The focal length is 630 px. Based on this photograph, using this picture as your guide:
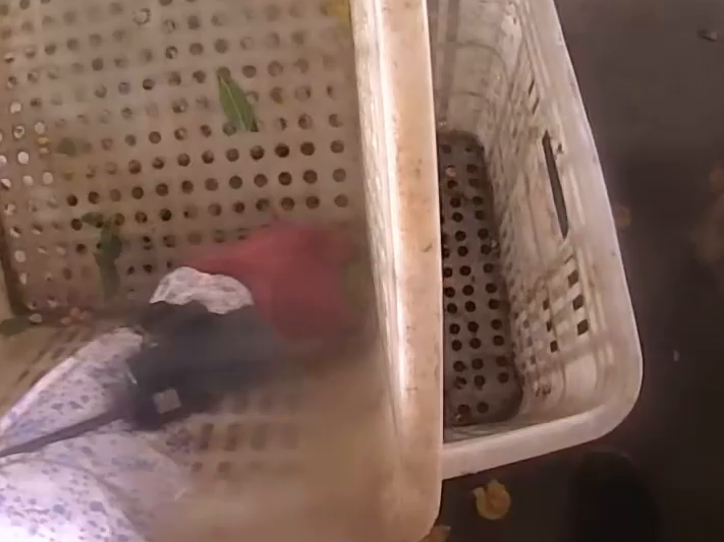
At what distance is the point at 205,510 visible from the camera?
28.8 cm

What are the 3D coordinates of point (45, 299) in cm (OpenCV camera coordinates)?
(-27.7, 2.4, 50.1)

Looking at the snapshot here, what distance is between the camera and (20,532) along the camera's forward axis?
0.625 ft

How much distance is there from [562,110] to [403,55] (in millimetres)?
223

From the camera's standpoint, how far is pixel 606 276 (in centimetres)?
34.8

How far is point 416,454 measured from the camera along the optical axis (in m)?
0.245

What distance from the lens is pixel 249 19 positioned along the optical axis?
43.3cm

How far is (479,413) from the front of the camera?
0.602 m

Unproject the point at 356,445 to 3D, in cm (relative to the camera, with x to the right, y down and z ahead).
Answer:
(-0.2, 9.1, 32.0)

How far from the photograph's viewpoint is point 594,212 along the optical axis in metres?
0.359

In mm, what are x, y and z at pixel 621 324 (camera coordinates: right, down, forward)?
(148, 30, 336)

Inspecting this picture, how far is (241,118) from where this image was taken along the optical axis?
463 millimetres

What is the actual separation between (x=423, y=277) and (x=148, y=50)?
1.098ft

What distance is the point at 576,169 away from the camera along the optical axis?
14.74 inches
